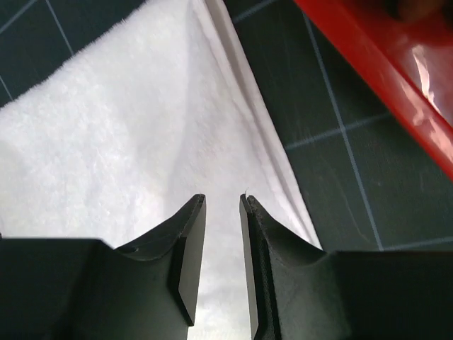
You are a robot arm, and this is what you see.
How far does the arm still need to advance before the fingertips are even with the white towel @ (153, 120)? (in cm) No need to be exact.
Roughly 12 cm.
which way to nudge the arm for the white towel, left or right
Left.
